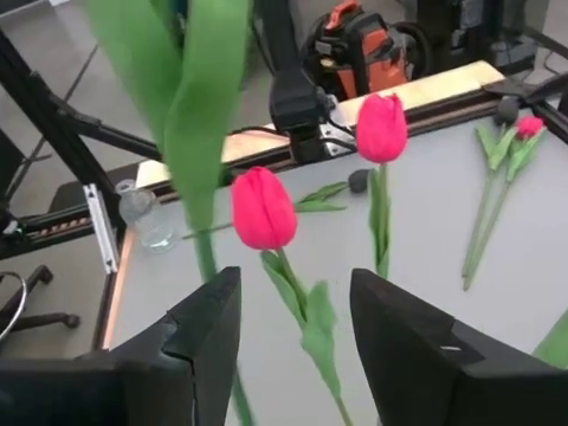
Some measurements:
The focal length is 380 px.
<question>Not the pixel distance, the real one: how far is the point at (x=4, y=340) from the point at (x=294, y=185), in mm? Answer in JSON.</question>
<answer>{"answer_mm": 1705}</answer>
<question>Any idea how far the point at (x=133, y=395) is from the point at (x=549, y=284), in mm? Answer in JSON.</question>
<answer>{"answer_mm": 521}</answer>
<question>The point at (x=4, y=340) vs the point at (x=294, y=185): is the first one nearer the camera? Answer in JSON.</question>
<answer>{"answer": false}</answer>
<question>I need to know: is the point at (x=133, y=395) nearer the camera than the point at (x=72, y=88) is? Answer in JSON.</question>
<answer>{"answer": true}</answer>
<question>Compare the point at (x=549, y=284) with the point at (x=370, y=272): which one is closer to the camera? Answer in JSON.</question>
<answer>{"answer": "point at (x=370, y=272)"}</answer>
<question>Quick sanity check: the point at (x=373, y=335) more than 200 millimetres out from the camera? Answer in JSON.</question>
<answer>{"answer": false}</answer>
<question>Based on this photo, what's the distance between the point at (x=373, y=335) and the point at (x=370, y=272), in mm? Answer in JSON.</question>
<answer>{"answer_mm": 19}</answer>
